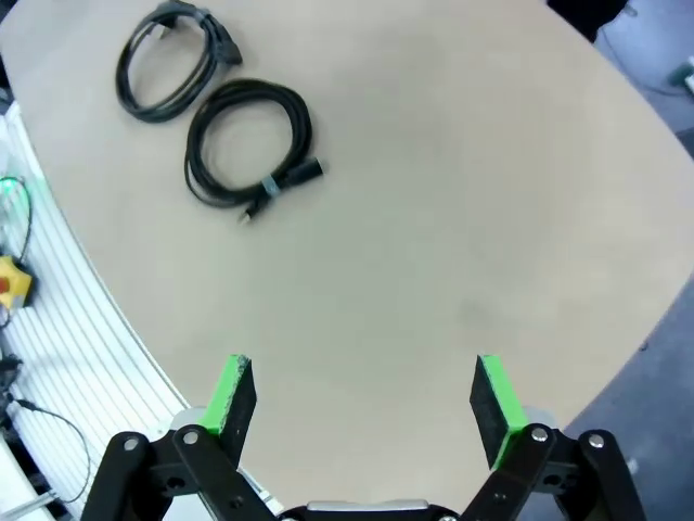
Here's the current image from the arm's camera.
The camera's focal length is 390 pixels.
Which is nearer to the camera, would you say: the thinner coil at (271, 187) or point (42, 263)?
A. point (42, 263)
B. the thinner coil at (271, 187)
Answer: B
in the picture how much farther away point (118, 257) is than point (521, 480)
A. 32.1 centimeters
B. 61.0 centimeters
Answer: A
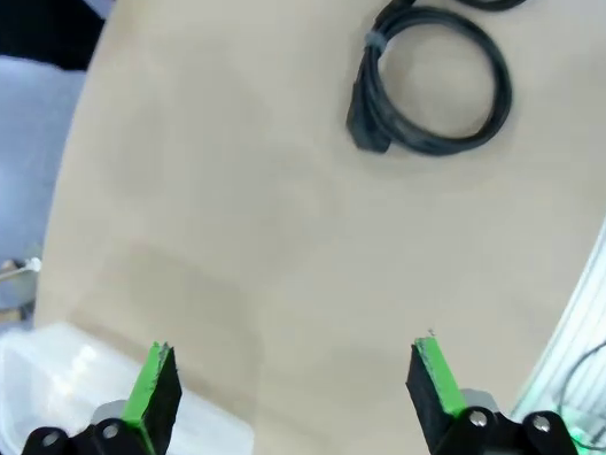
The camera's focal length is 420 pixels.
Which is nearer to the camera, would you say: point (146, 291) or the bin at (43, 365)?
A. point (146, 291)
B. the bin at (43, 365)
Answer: B
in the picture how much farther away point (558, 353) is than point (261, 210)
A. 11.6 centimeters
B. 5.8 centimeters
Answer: A
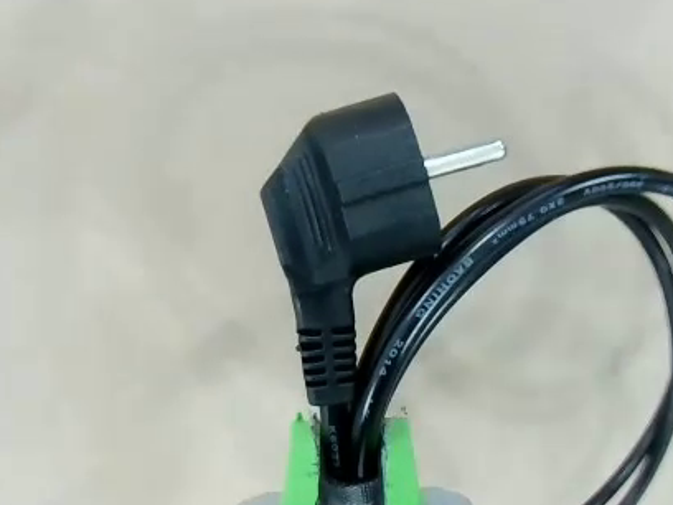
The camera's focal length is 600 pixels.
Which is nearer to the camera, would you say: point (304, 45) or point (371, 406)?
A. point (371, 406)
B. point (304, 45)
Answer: A
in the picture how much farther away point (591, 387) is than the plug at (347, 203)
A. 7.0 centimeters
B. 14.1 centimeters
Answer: B
